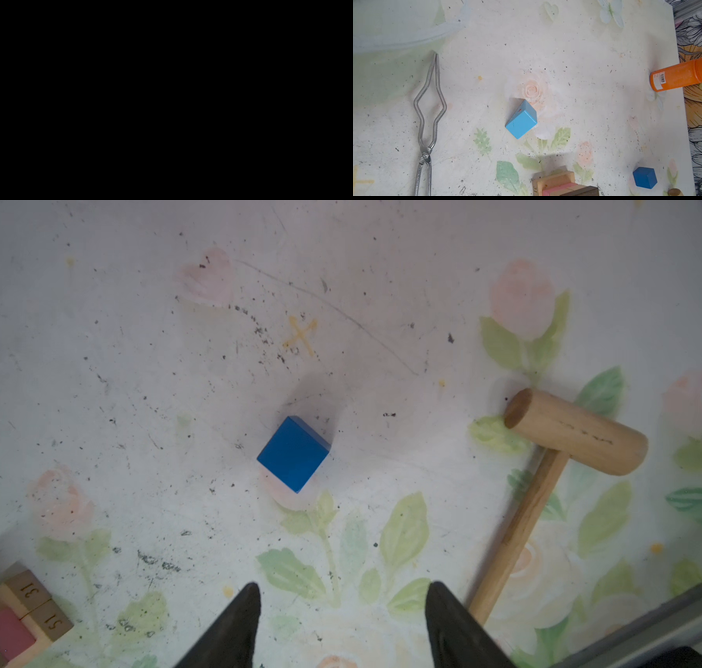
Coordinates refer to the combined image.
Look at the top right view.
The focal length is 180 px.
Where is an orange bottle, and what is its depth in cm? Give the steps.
Location: (684, 74)
Edge pixels: (680, 63), (686, 86)
Size in the image = √((686 - 680)² + (86 - 63)²) = 24 px
Physical size ≈ 5.2 cm
Distance = focal length × physical size / size in the image = 180 × 5.2 / 24 = 39.0 cm
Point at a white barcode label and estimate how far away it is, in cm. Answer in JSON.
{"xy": [662, 78], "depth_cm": 44.7}
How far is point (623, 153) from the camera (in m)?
0.390
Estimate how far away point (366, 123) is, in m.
0.191
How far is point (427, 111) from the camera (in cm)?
22.0
